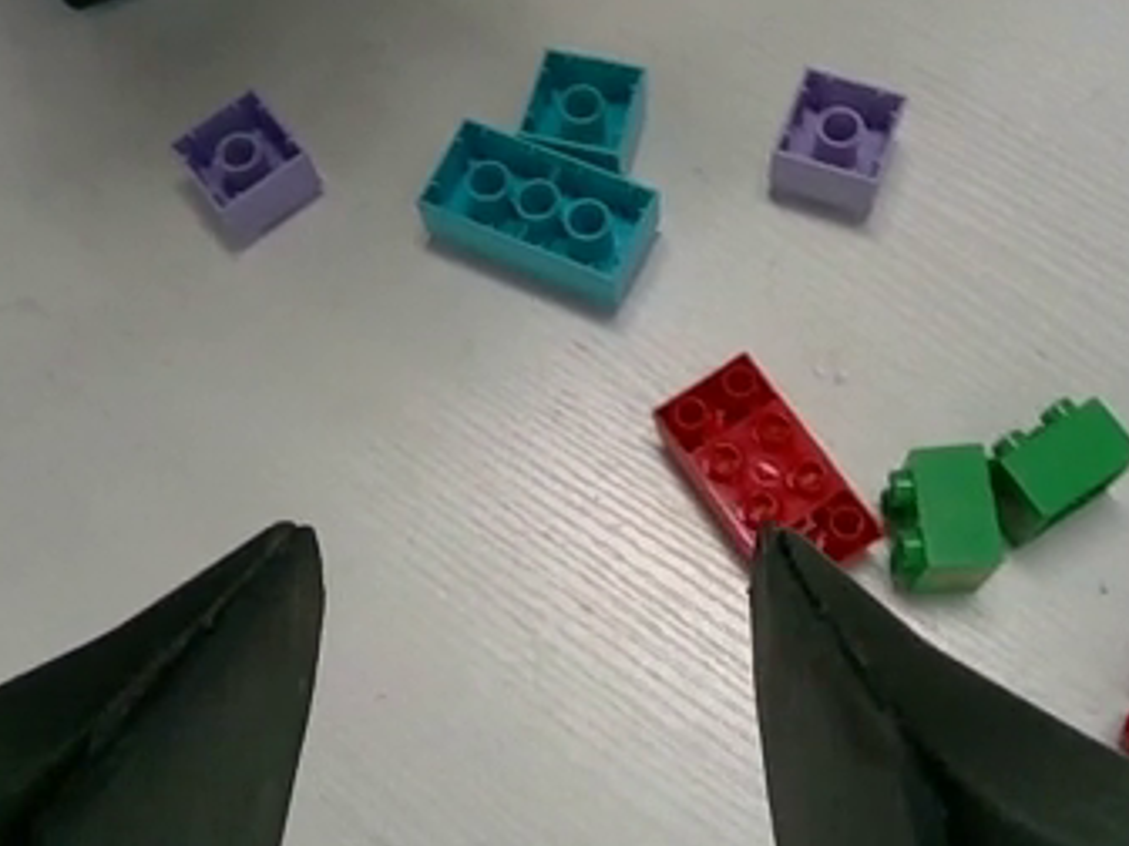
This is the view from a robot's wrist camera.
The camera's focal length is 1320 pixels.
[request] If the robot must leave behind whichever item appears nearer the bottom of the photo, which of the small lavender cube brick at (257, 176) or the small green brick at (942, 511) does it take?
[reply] The small lavender cube brick.
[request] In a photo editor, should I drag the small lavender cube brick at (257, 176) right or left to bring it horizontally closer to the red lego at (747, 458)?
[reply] Right.
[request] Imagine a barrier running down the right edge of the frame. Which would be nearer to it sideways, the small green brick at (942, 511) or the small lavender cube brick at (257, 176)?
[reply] The small green brick.
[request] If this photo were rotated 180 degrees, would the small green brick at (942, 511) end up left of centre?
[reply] Yes.
